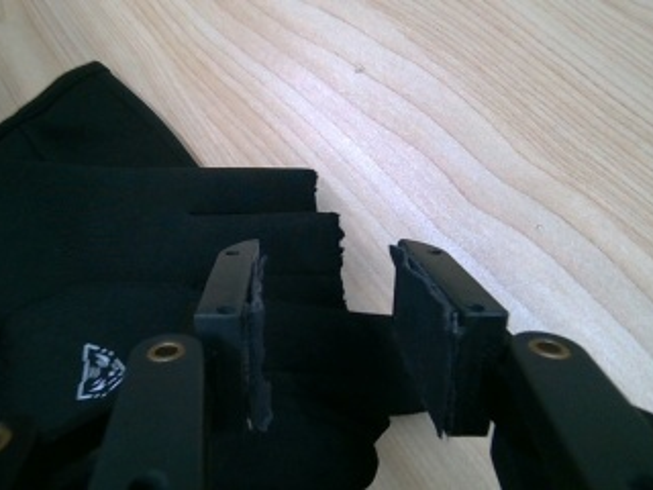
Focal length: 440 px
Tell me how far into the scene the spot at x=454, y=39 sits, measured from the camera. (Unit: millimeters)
185 mm.
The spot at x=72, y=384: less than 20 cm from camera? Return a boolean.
True
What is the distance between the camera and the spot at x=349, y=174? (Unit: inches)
6.5 in.
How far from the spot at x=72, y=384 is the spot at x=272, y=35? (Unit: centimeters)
15.4 cm.
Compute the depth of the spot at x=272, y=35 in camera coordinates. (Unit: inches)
7.3 in.
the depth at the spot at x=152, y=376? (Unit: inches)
2.4 in.
